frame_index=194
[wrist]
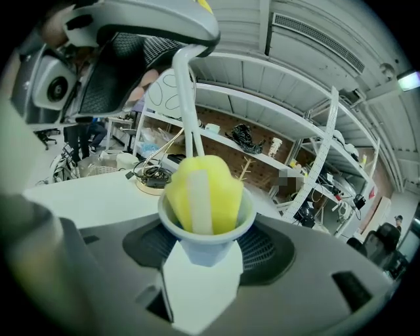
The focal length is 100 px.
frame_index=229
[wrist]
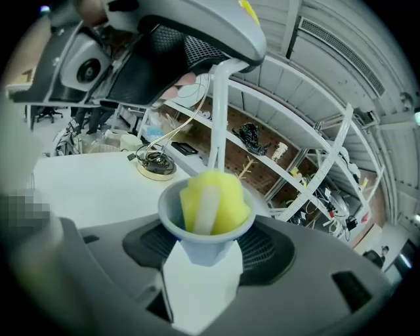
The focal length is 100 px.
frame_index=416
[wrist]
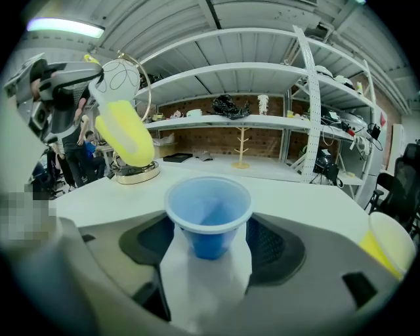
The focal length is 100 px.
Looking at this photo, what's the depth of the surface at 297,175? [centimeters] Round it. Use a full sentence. The depth of the surface at 297,175 is 68 cm.
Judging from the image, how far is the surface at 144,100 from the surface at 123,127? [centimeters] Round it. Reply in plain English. Straight-line distance, the surface at 144,100 to the surface at 123,127: 164 cm.
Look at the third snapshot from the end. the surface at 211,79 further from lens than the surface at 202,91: Yep.
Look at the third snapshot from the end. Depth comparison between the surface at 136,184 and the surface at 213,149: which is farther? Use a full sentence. Between the surface at 136,184 and the surface at 213,149, the object deeper in the scene is the surface at 213,149.
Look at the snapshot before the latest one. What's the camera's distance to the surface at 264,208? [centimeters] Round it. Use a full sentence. The depth at the surface at 264,208 is 99 cm.
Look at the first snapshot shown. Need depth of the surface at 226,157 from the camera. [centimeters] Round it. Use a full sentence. By my estimate, the surface at 226,157 is 152 cm from the camera.
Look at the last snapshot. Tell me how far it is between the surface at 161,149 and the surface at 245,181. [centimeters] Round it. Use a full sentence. Measured point to point, the surface at 161,149 and the surface at 245,181 are 116 cm apart.
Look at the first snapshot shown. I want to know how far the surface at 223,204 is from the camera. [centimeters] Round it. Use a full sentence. Seen from the camera, the surface at 223,204 lies at a depth of 6 cm.
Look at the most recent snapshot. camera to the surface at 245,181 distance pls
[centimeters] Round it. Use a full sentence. The depth at the surface at 245,181 is 27 cm.
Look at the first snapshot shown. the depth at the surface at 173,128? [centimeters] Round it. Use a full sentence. The surface at 173,128 appears at a camera distance of 176 cm.
